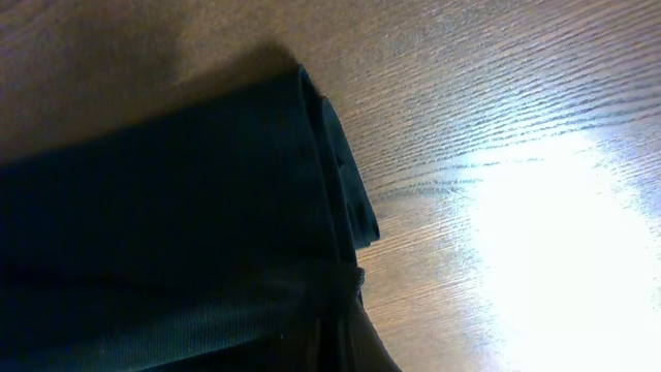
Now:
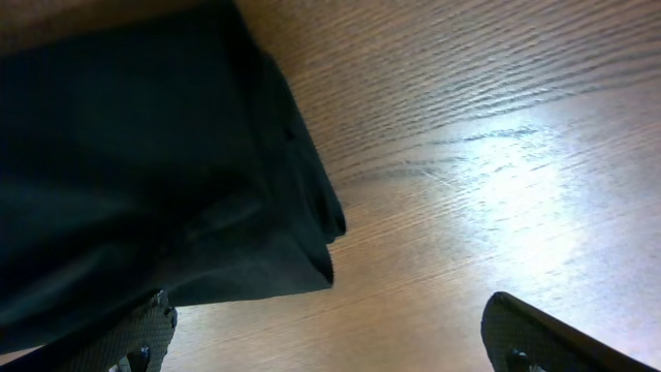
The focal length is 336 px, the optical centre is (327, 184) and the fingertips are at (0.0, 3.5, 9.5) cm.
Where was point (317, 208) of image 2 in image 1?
[357, 216]
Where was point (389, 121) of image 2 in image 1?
[421, 148]
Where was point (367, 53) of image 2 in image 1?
[404, 96]
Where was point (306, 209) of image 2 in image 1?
[350, 217]
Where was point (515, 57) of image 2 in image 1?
[524, 100]
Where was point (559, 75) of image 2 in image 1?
[561, 115]
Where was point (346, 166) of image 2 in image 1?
[384, 184]
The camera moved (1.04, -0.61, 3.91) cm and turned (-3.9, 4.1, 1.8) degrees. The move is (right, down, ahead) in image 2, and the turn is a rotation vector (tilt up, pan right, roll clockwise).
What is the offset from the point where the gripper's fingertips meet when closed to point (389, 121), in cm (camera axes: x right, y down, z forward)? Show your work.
Same point in image 1: (421, 148)
Lens distortion: small
Corrected for the turn = (421, 148) rotated by (3.9, -4.1, -1.8) degrees = (395, 123)
Parallax in x = 395 - 389 = 6 px, too small to triangulate
Depth by eye: about 15.2 cm
Right of the camera = (x - centre x) * depth / focal length = (389 - 327) * 15.2 / 336 = 2.8 cm
Down from the camera = (y - centre y) * depth / focal length = (121 - 184) * 15.2 / 336 = -2.8 cm
Offset = (right, down, depth) - fingertips = (2.8, -2.8, 15.2) - (0.0, 3.5, 9.5) = (2.8, -6.3, 5.7) cm
Between the fingers? no
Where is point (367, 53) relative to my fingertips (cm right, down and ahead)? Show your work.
Same point in image 1: (404, 96)
Lens distortion: small
Corrected for the turn = (404, 96) rotated by (3.9, -4.1, -1.8) degrees = (377, 70)
Parallax in y = 70 - 53 = 17 px
Pixels from centre = 70 - 184 = -114 px
Depth = (focal length * move down - pixels from centre * move ahead) / parallax = (336 * (-0.61) - (-114) * 3.91) / 17 = (-204.96 - (-445.74)) / 17 = 240.78 / 17 = 14.2 cm
Right of the camera = (x - centre x) * depth / focal length = (367 - 327) * 14.2 / 336 = 1.7 cm
Down from the camera = (y - centre y) * depth / focal length = (53 - 184) * 14.2 / 336 = -5.5 cm
Offset = (right, down, depth) - fingertips = (1.7, -5.5, 14.2) - (0.0, 3.5, 9.5) = (1.7, -9.0, 4.7) cm
Between the fingers? no
